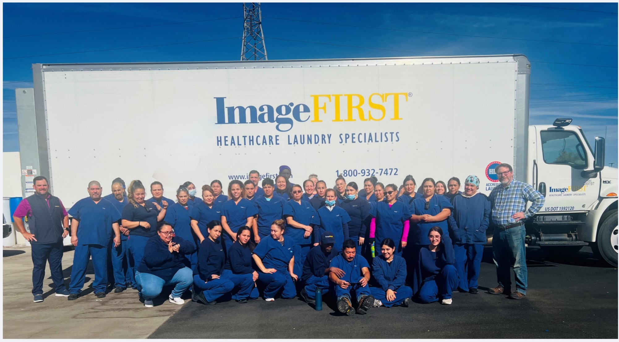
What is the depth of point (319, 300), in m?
5.03
